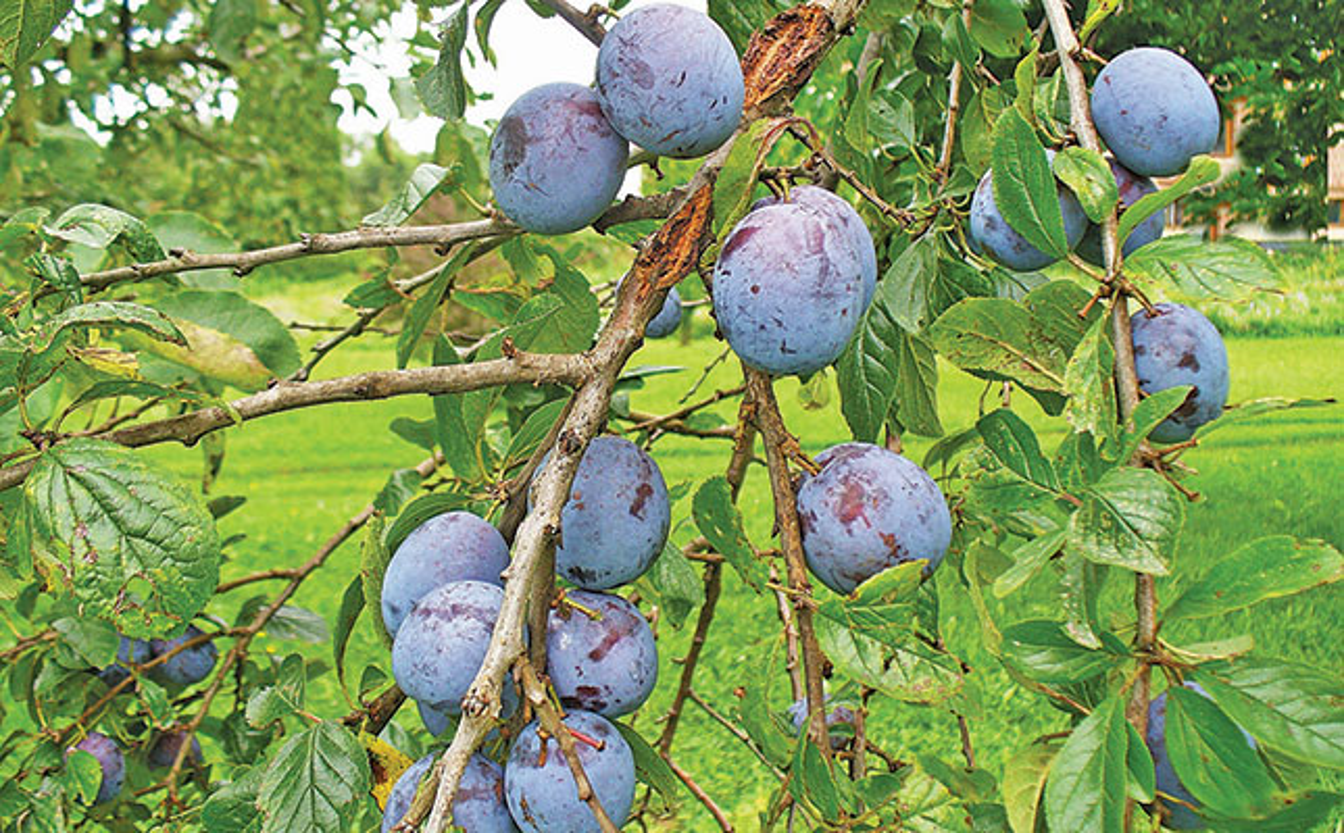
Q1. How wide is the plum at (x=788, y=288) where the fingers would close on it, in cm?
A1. The real width of the plum at (x=788, y=288) is roughly 3.7 cm.

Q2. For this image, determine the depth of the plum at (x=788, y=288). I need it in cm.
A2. The plum at (x=788, y=288) has a depth from the camera of 36.8 cm.

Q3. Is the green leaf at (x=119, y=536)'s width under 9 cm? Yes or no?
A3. yes

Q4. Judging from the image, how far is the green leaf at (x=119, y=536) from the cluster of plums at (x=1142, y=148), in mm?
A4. The green leaf at (x=119, y=536) and the cluster of plums at (x=1142, y=148) are 300 mm apart.

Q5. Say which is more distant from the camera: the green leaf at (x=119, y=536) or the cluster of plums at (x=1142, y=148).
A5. Depth comparison of the green leaf at (x=119, y=536) and the cluster of plums at (x=1142, y=148): the farther is the cluster of plums.

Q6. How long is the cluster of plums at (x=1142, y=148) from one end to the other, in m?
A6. The object referred to as the cluster of plums at (x=1142, y=148) is roughly 0.111 m long.

